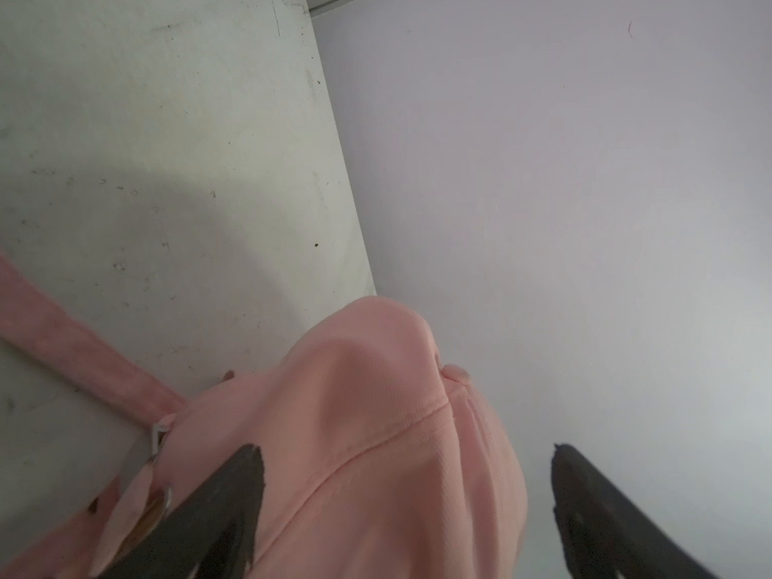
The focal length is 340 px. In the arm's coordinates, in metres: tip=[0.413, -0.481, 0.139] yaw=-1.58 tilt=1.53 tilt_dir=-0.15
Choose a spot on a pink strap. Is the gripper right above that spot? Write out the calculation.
Pink strap: pixel (116, 379)
Spot straight below the gripper: (92, 519)
Error right in the image ≈ -0.024 m (measured parallel to the ground, though from here the point appears right of the landing spot)
Error up in the image ≈ 0.035 m
Image right, in the arm's axes = (cos(yaw), sin(yaw)) = (cos(-1.58), sin(-1.58)) = (-0.009, -1.000)
Image up, in the arm's axes = (-sin(yaw), cos(yaw)) = (1.000, -0.009)
Move = error right × image right + error up × image up = -0.024 × (-0.009, -1.000) + 0.035 × (1.000, -0.009) = (0.035, 0.024) m
Goal = tip + move = (0.413, -0.481) + (0.035, 0.024) = (0.448, -0.457) m
Distance to move = √(0.035² + 0.024²) = 0.042 m
Lined up (within 0.02 m)? 0.042 ≥ 0.02, so no
